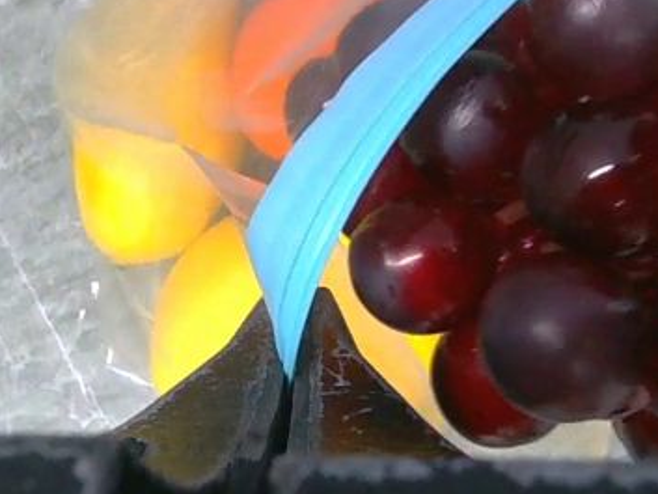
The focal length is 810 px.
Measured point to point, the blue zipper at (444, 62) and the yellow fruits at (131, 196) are 21.9 centimeters apart.
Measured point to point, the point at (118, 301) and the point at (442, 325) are 26.2 centimeters apart.
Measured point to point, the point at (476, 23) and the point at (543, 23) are 1.0 centimeters apart.
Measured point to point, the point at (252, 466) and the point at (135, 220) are 24.6 centimeters apart.
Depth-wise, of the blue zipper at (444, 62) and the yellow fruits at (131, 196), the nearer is the blue zipper.
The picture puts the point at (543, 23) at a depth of 9.7 centimeters.
